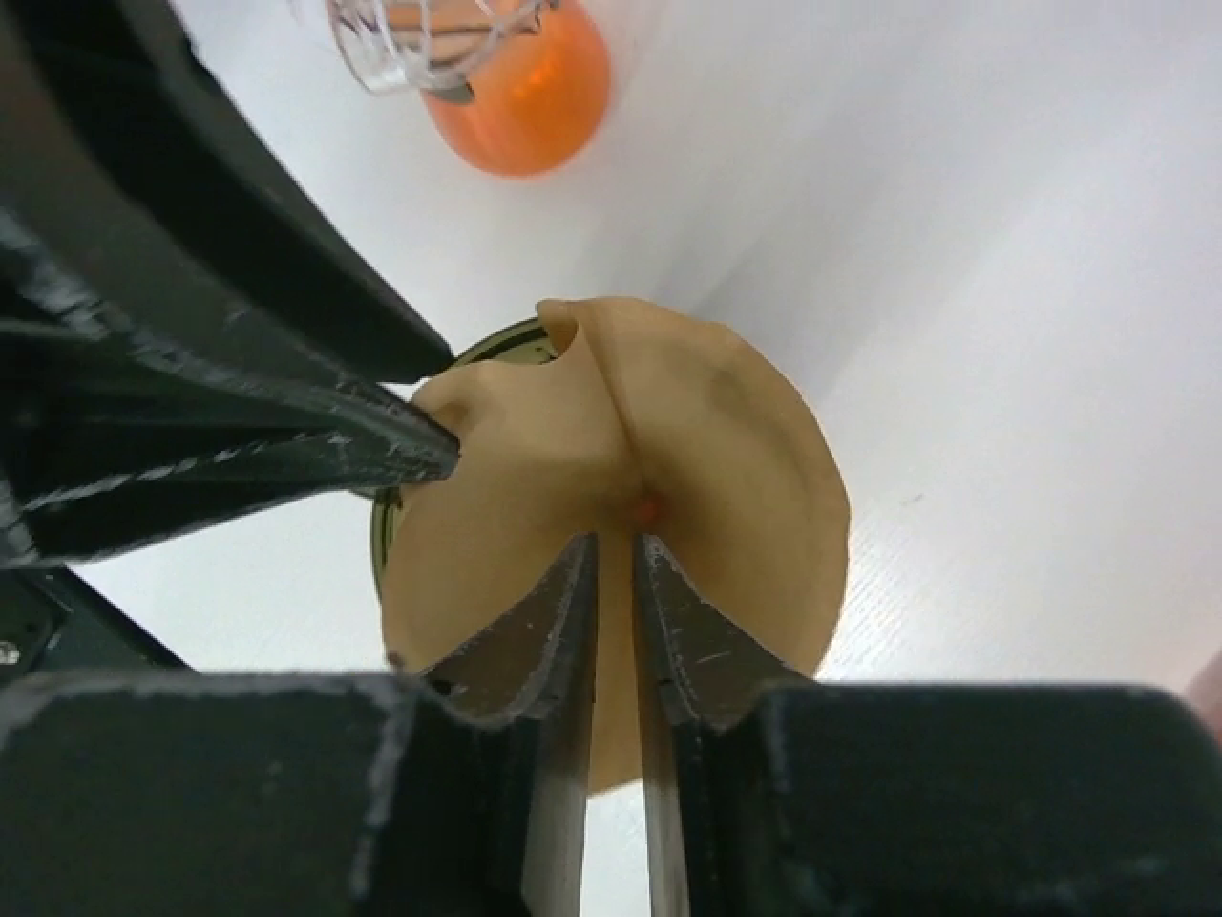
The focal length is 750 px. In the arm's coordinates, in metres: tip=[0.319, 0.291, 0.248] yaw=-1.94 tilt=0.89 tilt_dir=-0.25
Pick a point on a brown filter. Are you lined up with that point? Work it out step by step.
Brown filter: at (659, 425)
Going straight down, the gripper lands at: (639, 529)
Offset right in the image ≈ 0.007 m
Offset up in the image ≈ 0.025 m
Image right, in the arm's axes = (cos(yaw), sin(yaw)) = (cos(-1.94), sin(-1.94)) = (-0.361, -0.933)
Image up, in the arm's axes = (-sin(yaw), cos(yaw)) = (0.933, -0.361)
Move = offset right × image right + offset up × image up = 0.007 × (-0.361, -0.933) + 0.025 × (0.933, -0.361) = (0.021, -0.016) m
Goal = tip + move = (0.319, 0.291) + (0.021, -0.016) = (0.340, 0.275) m
Distance to move = √(0.021² + (-0.016)²) = 0.026 m
Lined up (within 0.02 m)? 0.026 ≥ 0.02, so no
